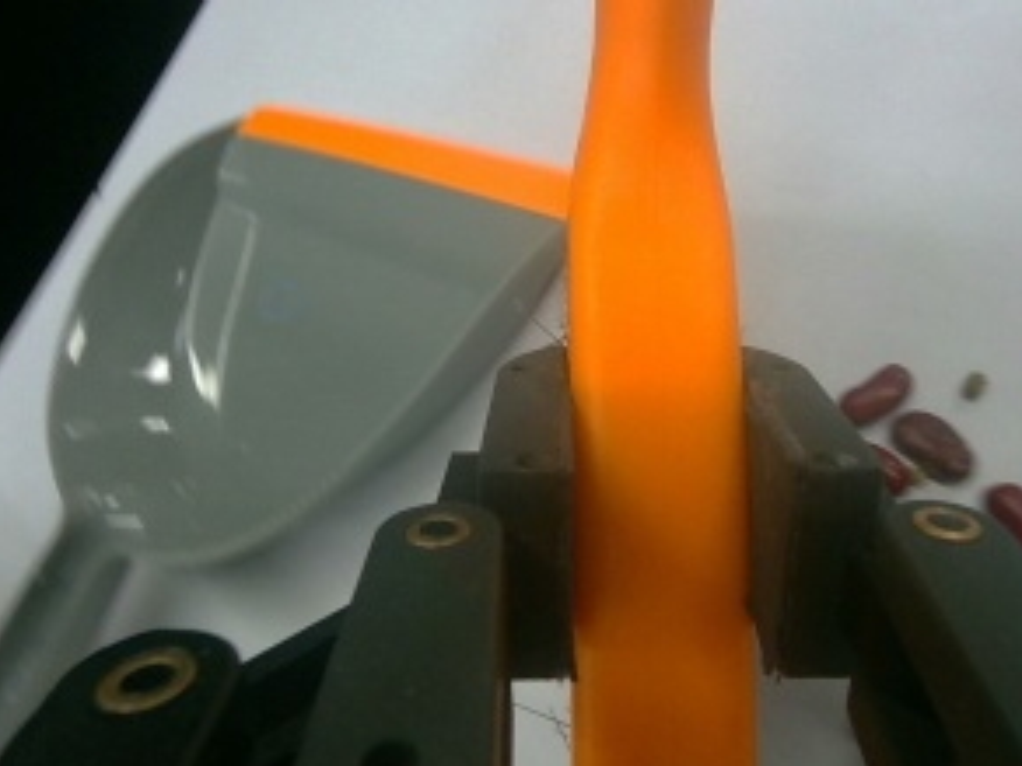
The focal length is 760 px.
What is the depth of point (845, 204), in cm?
17.4
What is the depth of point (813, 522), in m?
0.072
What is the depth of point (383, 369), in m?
0.225
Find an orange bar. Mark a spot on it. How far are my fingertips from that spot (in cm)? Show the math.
Where the fingertips would meet: pixel (650, 463), depth ≈ 11.2 cm
Orange bar: pixel (656, 435), depth ≈ 7.8 cm
Ahead = object depth - fingertip depth = 7.8 - 11.2 = -3.4 cm
Right of the fingertips ≈ -0.2 cm
Down from the fingertips ≈ -0.5 cm
Total distance = sqrt(ahead^2 + right^2 + down^2) = sqrt((-3.4)^2 + (-0.2)^2 + (-0.5)^2) = 3.4 cm
